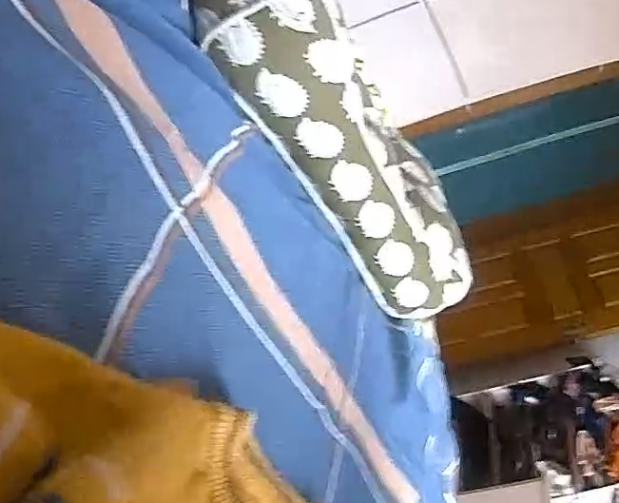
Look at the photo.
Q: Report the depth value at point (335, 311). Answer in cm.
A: 48.6 centimeters
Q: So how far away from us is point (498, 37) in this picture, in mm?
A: 1990 millimeters
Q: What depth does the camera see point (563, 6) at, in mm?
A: 1884 millimeters
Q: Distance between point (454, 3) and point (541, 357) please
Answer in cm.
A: 156.9 centimeters
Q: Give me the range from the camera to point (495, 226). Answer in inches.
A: 134.8 inches
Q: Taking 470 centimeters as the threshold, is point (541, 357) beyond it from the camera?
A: Nope
